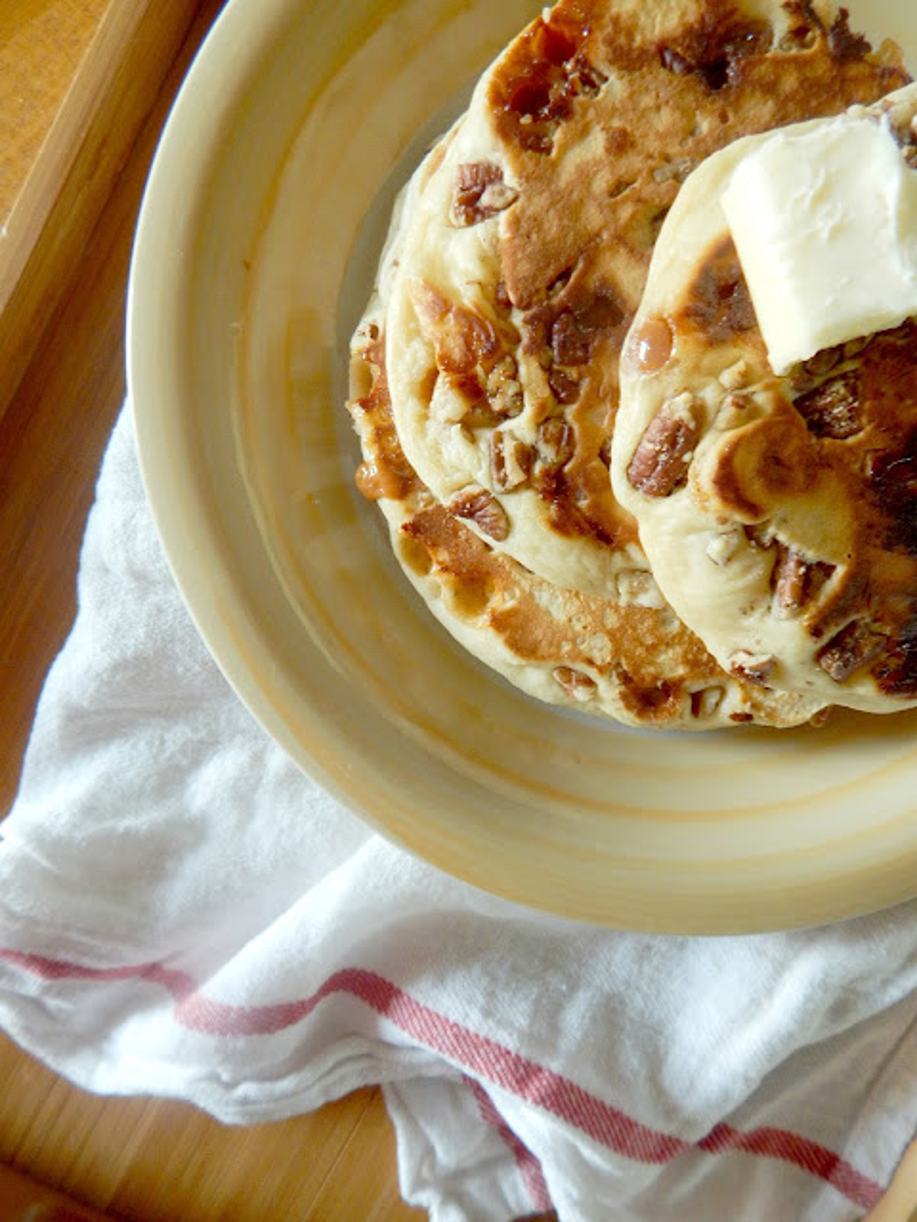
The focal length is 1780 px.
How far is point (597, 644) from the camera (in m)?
0.347
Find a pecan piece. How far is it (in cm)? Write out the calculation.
Pixel: (665, 449)
Edge pixels: (644, 495), (690, 394)
Size in the image = sqrt((690 - 644)^2 + (495 - 394)^2) = 111 px
Real size ≈ 1.9 cm
Distance = focal length * real size / size in the image = 1780 * 1.9 / 111 = 30.5 cm
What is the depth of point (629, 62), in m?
0.320
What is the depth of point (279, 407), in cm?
36.1
